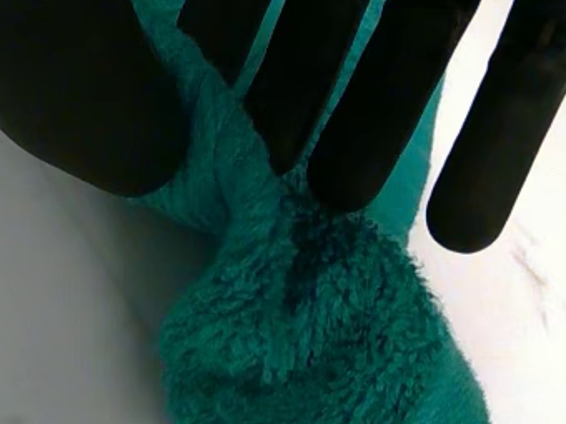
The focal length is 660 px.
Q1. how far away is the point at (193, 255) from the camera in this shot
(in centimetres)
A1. 15 centimetres

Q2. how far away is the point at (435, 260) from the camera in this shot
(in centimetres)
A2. 21 centimetres

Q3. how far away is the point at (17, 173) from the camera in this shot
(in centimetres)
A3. 13 centimetres

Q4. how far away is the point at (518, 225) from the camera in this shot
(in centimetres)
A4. 26 centimetres

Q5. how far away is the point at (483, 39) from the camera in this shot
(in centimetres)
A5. 36 centimetres

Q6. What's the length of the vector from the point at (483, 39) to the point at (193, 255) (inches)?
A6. 11 inches

